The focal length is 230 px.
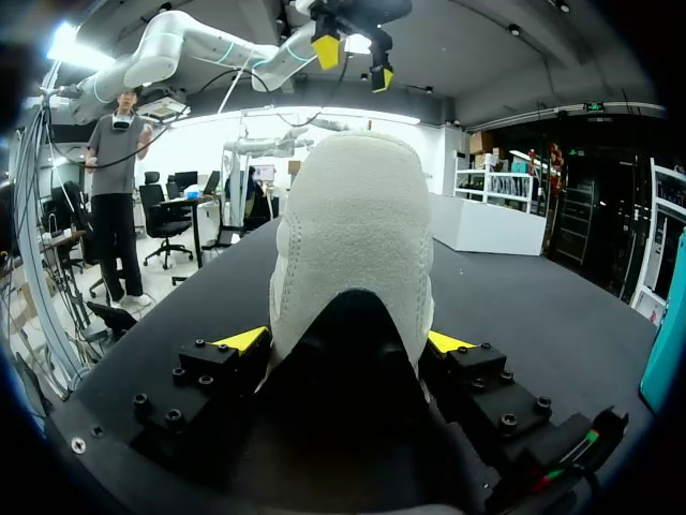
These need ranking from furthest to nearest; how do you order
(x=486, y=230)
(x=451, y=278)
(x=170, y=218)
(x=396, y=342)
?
(x=170, y=218), (x=486, y=230), (x=451, y=278), (x=396, y=342)

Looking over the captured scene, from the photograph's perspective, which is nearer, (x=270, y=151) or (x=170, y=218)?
(x=270, y=151)

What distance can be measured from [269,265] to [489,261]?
1.211ft

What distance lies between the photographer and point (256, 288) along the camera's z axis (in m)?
0.216

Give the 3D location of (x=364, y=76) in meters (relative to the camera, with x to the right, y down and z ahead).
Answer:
(0.418, -3.627, 3.621)

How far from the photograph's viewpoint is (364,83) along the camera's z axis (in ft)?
12.474

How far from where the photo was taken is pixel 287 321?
8.0 cm

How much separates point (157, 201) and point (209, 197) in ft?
3.746

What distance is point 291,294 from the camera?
7.8 cm

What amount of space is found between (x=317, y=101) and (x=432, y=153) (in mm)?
2712

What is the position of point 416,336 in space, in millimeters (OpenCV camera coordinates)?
(27, 32, 80)

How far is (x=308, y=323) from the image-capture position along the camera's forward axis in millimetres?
76

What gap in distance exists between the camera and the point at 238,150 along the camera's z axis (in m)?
1.617

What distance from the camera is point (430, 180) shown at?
4.508m

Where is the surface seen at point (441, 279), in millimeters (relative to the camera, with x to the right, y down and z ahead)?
(121, 33, 265)

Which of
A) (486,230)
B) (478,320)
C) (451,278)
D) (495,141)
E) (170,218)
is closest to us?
(478,320)

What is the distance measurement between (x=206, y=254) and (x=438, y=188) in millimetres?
4568

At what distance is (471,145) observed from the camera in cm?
411.2

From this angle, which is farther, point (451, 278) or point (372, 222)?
point (451, 278)

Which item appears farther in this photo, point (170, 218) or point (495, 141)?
point (495, 141)

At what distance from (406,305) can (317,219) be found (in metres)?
0.042

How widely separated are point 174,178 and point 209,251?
10.864 ft

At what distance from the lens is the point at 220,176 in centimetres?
184.3
